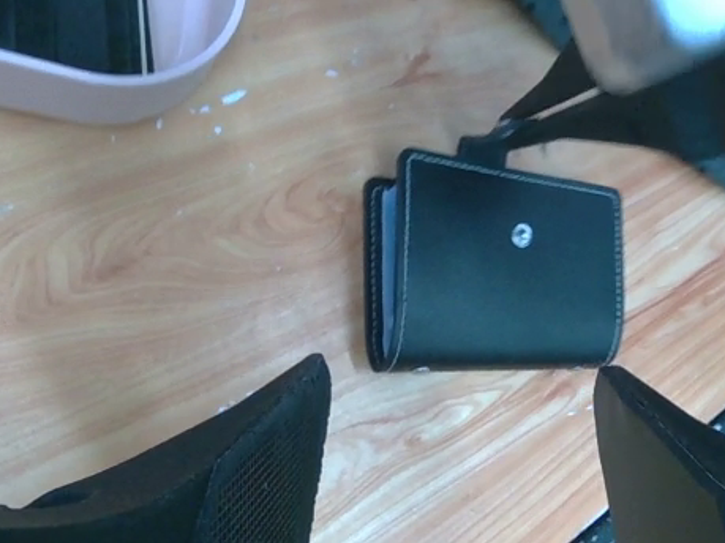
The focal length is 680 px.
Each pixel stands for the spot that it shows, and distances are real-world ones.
How far would I have to move to get from the spot at pixel (166, 406) to the spot at pixel (240, 264) in a straight line?
Answer: Approx. 5.1 cm.
Tell me if the spot at pixel (29, 436) is beyond 50 cm from the camera.
Answer: No.
What is the Euclidean distance between the spot at pixel (297, 308) and the spot at pixel (29, 436)?
Answer: Approx. 8.7 cm.
